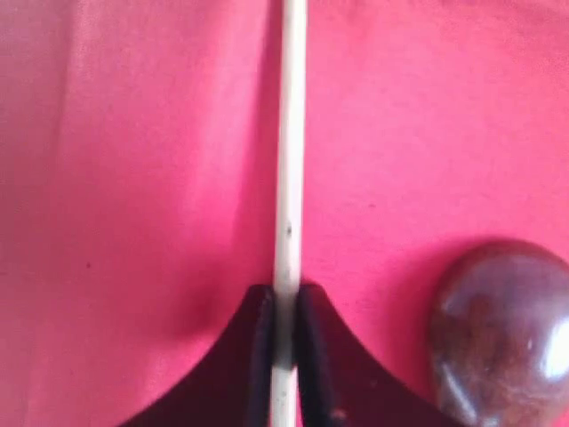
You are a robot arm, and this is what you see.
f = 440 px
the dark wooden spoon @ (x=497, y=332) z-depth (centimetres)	10.9
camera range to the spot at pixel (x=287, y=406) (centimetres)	10.8
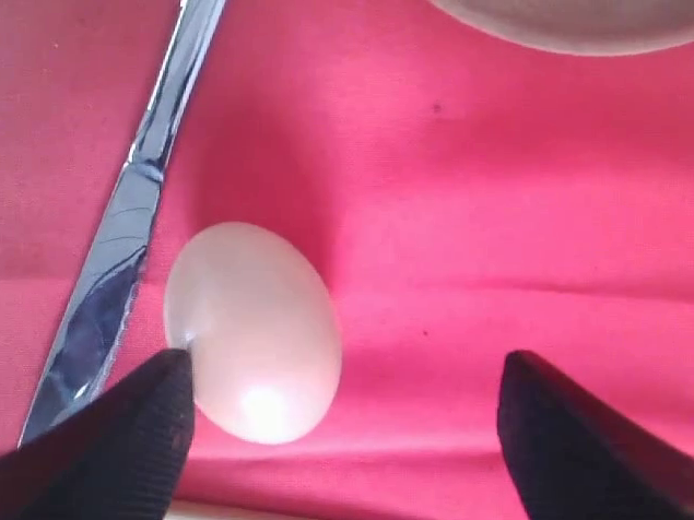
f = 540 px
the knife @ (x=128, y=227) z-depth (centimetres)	15.1
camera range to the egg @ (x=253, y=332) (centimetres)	12.8
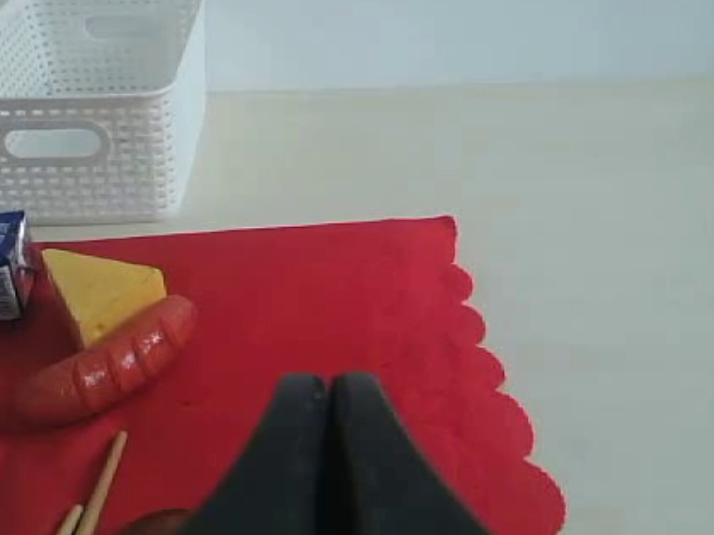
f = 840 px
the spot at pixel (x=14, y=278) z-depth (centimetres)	41.6
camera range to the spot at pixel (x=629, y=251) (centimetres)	49.5
